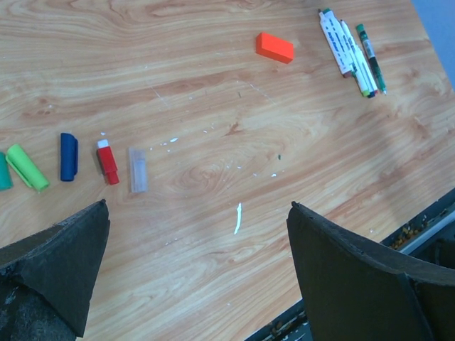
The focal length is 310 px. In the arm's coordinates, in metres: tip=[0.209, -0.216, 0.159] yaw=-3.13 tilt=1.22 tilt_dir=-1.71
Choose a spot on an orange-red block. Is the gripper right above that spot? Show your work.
Orange-red block: pixel (274, 47)
Spot straight below the gripper: (135, 236)
Gap right in the image ≈ 0.154 m
Gap up in the image ≈ 0.241 m
Image right, in the arm's axes = (cos(yaw), sin(yaw)) = (cos(-3.13), sin(-3.13)) = (-1.000, -0.012)
Image up, in the arm's axes = (-sin(yaw), cos(yaw)) = (0.012, -1.000)
Move = gap right * image right + gap up * image up = 0.154 * (-1.000, -0.012) + 0.241 * (0.012, -1.000) = (-0.151, -0.243) m
New position = tip + move = (0.209, -0.216) + (-0.151, -0.243) = (0.058, -0.459) m
Distance to move = sqrt((-0.151)^2 + (-0.243)^2) = 0.286 m
Lined up (within 0.02 m)? 0.286 >= 0.02, so no
